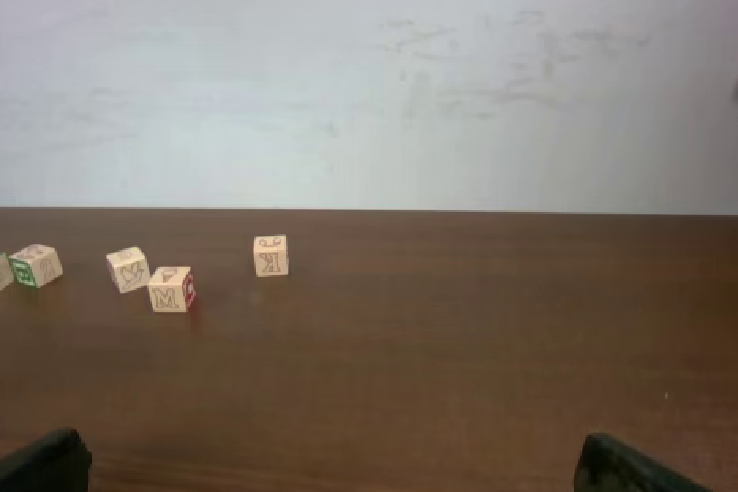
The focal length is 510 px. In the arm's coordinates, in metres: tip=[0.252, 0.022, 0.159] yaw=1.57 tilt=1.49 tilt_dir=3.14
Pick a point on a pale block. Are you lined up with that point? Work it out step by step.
Pale block: at (128, 261)
Spot straight below the gripper: below the image
Gap right in the image ≈ -0.192 m
Gap up in the image ≈ 0.350 m
Image right, in the arm's axes = (cos(yaw), sin(yaw)) = (cos(1.57), sin(1.57)) = (0.001, 1.000)
Image up, in the arm's axes = (-sin(yaw), cos(yaw)) = (-1.000, 0.001)
Move = gap right × image right + gap up × image up = -0.192 × (0.001, 1.000) + 0.350 × (-1.000, 0.001) = (-0.350, -0.192) m
Target = tip + move = (0.252, 0.022) + (-0.350, -0.192) = (-0.098, -0.170) m
Length of the move = √((-0.350)² + (-0.192)²) = 0.399 m
Lined up (within 0.02 m)? 0.399 ≥ 0.02, so no
